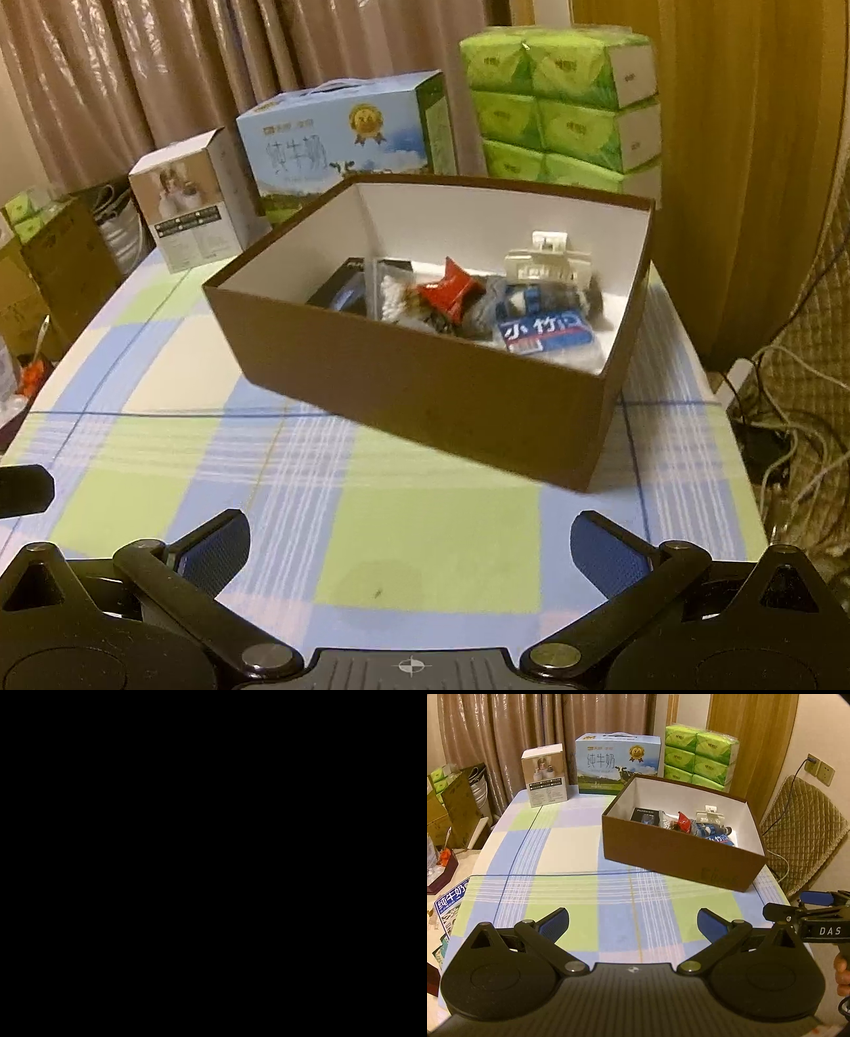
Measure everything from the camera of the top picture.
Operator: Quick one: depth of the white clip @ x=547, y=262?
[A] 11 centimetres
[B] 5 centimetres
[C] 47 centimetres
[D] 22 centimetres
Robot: C
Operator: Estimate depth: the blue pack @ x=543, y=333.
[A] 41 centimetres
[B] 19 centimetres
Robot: A
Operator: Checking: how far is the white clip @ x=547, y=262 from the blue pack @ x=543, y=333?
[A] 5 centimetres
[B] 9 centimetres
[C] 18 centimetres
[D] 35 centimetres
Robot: B
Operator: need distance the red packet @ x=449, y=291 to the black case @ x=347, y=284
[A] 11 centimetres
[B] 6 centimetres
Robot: A
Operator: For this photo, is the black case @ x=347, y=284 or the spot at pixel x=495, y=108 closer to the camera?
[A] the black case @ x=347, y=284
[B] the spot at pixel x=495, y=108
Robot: A
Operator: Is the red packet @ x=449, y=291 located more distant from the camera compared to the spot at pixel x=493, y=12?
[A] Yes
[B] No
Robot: B
